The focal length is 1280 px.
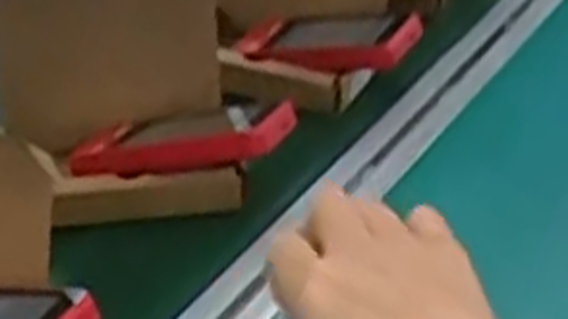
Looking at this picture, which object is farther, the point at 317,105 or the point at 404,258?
the point at 317,105

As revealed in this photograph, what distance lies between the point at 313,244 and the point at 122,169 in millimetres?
260

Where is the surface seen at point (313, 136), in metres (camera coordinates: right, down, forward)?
(0.021, -0.016, 0.895)

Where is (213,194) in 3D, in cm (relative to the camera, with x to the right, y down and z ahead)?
(-4.2, 2.1, 75.6)

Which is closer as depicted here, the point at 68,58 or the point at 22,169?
the point at 22,169

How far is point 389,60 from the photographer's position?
0.890 m

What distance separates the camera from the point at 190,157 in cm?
74.3

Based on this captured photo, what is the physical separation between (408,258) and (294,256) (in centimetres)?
4.6

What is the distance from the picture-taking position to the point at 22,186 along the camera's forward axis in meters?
0.606

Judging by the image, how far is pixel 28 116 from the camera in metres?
0.819

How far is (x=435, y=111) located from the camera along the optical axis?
0.979 m

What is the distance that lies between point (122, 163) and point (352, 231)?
0.269 metres

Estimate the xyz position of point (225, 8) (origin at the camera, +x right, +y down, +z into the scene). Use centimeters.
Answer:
(-4.5, -11.6, 99.3)

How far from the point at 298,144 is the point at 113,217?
17.9 centimetres

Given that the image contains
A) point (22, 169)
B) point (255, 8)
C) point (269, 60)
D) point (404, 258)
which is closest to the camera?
point (404, 258)

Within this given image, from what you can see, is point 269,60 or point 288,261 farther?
point 269,60

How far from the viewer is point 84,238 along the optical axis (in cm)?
75.9

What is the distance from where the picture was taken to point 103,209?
0.760 metres

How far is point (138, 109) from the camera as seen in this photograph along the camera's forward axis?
814mm

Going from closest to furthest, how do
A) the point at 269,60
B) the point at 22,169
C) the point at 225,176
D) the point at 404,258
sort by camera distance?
the point at 404,258 → the point at 22,169 → the point at 225,176 → the point at 269,60

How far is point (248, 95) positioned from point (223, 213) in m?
0.163

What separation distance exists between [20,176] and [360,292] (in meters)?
0.210

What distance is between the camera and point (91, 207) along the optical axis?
759 millimetres
